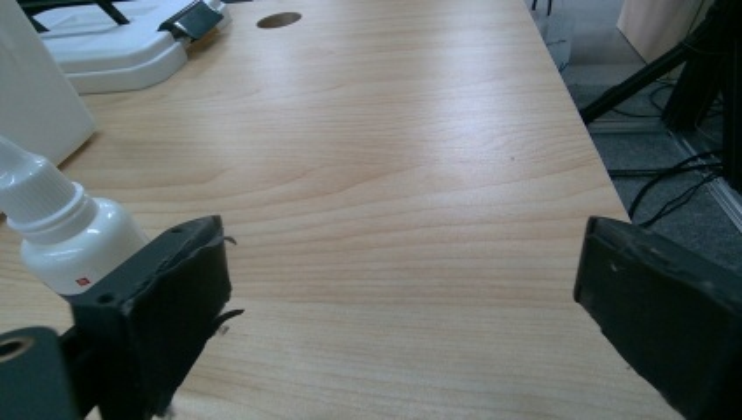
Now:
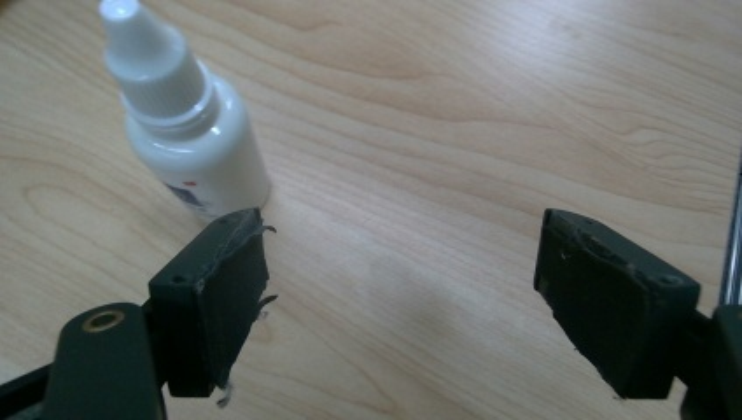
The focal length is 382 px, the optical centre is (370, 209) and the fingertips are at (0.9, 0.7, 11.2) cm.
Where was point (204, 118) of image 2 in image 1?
[78, 215]
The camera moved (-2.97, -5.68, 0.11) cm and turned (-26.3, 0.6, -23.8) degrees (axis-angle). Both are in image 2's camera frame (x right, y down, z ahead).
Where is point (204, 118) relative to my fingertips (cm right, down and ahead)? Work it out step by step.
In image 1: (78, 215)
Lens distortion: small
Corrected for the turn = (78, 215) rotated by (26.3, -0.6, 23.8) degrees = (82, -122)
Disparity in y = -122 - 118 = -240 px
Pixels from centre = -122 - 209 = -331 px
Depth = (focal length * move down - pixels from centre * move ahead) / disparity = (382 * (-5.68) - (-331) * 0.11) / (-240) = (-2169.76 - (-36.41)) / (-240) = -2133.35 / (-240) = 8.9 cm
Right of the camera = (x - centre x) * depth / focal length = (204 - 370) * 8.9 / 382 = -3.9 cm
Down from the camera = (y - centre y) * depth / focal length = (118 - 209) * 8.9 / 382 = -2.1 cm
From the fingertips = (right, down, depth) - fingertips = (-3.9, -2.1, 8.9) - (0.9, 0.7, 11.2) = (-4.8, -2.8, -2.3) cm
Between the fingers? no
